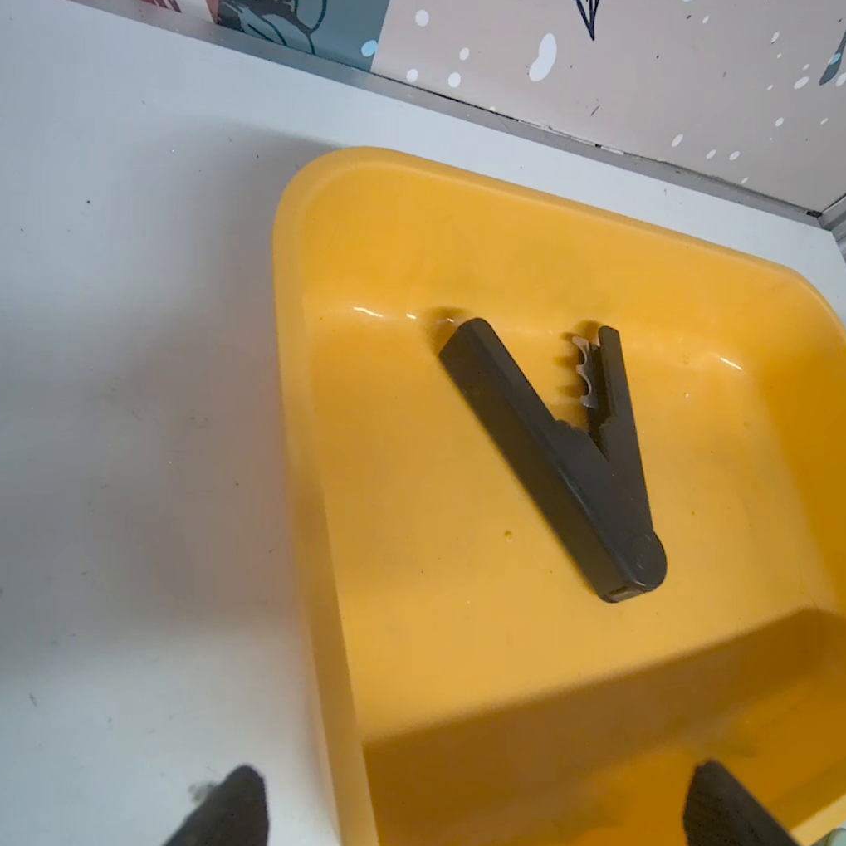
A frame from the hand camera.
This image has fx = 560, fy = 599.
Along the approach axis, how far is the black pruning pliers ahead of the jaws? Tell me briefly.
The black pruning pliers: 163mm.
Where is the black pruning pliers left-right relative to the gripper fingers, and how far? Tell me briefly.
Should be 48mm to the right.
